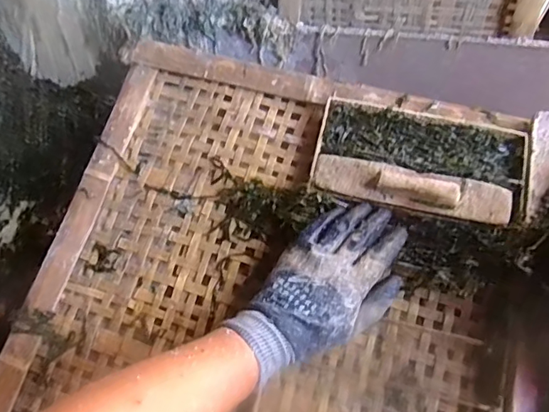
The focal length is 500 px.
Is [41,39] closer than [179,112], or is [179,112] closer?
[179,112]

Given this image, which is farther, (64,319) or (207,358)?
(64,319)

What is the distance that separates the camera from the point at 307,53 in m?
0.853

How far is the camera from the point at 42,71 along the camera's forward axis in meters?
1.054

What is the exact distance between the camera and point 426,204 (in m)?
0.527

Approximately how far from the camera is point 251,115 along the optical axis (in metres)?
0.622

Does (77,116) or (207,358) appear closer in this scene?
(207,358)

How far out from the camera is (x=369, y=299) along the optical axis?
0.486 metres

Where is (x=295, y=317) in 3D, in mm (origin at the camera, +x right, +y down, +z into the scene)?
(20, 102, 457)

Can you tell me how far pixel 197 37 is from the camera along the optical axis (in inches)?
34.96

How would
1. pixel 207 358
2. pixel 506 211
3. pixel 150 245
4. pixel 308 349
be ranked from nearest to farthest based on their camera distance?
pixel 207 358 < pixel 308 349 < pixel 506 211 < pixel 150 245

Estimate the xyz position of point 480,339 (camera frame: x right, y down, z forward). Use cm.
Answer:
(20.9, 13.5, 50.5)

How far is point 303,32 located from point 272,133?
0.991ft

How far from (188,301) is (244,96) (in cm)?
26.6

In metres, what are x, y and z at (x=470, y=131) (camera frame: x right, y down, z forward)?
(0.225, -0.085, 0.573)

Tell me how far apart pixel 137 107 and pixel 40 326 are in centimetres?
28.5

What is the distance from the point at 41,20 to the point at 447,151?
2.698ft

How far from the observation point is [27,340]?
0.529 meters

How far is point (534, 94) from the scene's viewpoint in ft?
2.516

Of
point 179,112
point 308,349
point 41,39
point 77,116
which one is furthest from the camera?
point 41,39

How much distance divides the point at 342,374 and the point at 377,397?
4.0 centimetres

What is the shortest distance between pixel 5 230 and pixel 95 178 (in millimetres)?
348

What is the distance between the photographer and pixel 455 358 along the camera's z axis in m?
0.512
